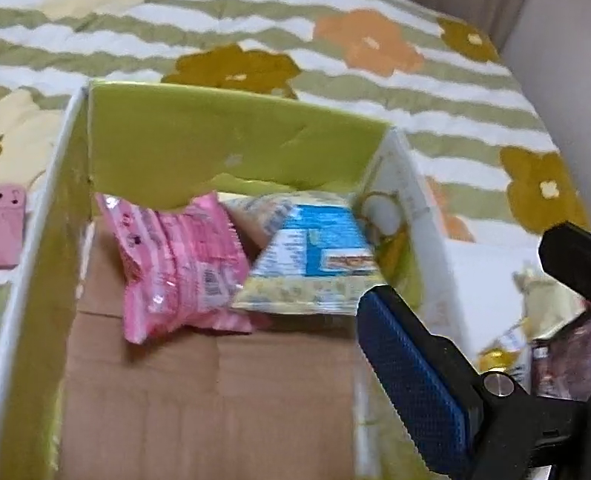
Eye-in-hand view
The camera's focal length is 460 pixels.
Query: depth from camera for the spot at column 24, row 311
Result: 7.6 inches, roughly.
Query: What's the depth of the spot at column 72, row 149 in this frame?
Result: The camera is 10.4 inches from the spot at column 72, row 149.
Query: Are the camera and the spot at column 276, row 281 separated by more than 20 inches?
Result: no
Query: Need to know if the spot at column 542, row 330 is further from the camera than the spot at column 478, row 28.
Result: no
